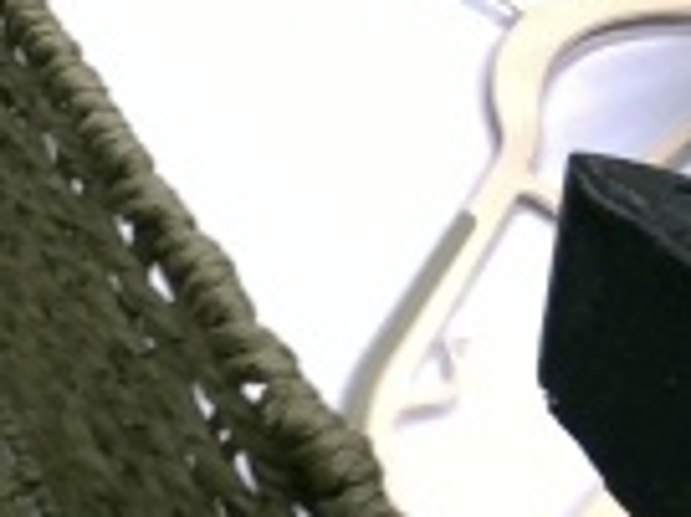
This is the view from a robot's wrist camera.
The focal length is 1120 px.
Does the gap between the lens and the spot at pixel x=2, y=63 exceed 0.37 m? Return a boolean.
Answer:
false
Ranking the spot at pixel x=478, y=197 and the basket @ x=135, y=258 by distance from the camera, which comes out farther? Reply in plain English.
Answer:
Ranking the spot at pixel x=478, y=197 and the basket @ x=135, y=258 by depth, the farther comes out as the spot at pixel x=478, y=197.
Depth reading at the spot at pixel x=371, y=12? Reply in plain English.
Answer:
In this image, the depth of the spot at pixel x=371, y=12 is roughly 0.405 m.
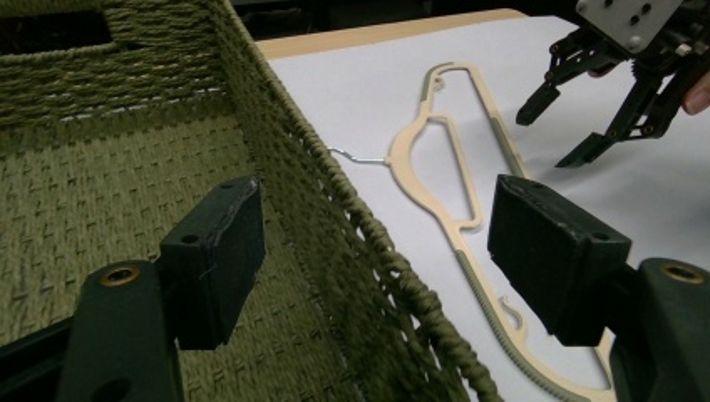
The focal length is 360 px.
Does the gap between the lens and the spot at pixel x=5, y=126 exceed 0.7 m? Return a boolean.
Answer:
false
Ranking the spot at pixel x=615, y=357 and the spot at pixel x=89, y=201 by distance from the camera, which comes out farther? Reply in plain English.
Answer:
Ranking the spot at pixel x=615, y=357 and the spot at pixel x=89, y=201 by depth, the farther comes out as the spot at pixel x=89, y=201.
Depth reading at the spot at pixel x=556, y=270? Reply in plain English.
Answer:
In this image, the depth of the spot at pixel x=556, y=270 is roughly 0.077 m.
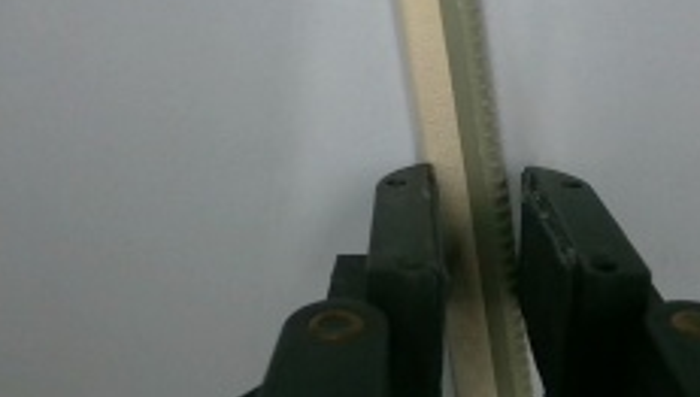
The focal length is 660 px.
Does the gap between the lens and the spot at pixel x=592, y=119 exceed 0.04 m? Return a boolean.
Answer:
true
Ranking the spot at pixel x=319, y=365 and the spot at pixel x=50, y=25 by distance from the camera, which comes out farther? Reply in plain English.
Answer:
Ranking the spot at pixel x=319, y=365 and the spot at pixel x=50, y=25 by depth, the farther comes out as the spot at pixel x=50, y=25.
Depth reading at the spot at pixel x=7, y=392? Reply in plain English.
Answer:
In this image, the depth of the spot at pixel x=7, y=392 is roughly 0.113 m.
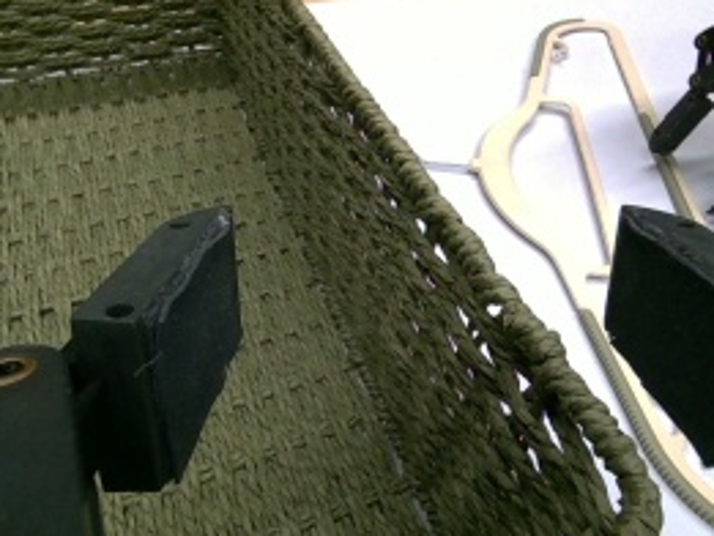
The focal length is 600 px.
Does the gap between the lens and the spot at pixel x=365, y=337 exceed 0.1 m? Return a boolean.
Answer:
true
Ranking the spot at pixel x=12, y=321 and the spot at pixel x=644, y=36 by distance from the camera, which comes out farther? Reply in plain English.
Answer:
Ranking the spot at pixel x=12, y=321 and the spot at pixel x=644, y=36 by depth, the farther comes out as the spot at pixel x=644, y=36.
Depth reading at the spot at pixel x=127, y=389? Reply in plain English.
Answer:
In this image, the depth of the spot at pixel x=127, y=389 is roughly 0.074 m.
